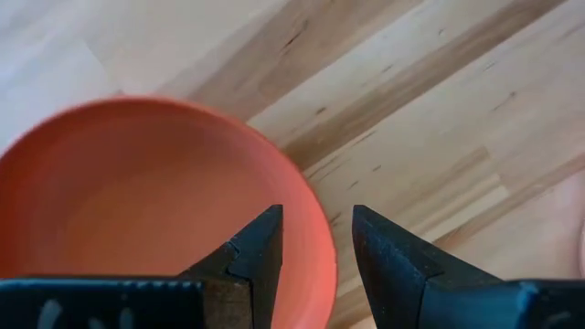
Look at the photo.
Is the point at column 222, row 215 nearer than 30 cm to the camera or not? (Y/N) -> Y.
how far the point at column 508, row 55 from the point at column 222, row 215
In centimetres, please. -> 19.4 cm.
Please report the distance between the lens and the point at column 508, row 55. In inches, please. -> 6.7 in.
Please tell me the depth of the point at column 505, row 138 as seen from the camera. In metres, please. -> 0.181 m.
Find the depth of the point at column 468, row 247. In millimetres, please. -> 197 mm.
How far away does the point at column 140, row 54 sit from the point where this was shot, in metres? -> 0.163 m.
